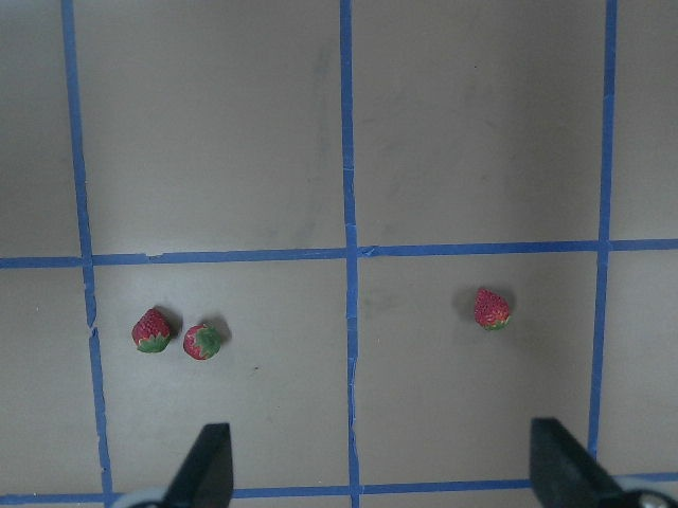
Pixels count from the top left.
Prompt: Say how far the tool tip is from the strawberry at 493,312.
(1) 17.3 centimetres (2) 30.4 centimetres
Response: 2

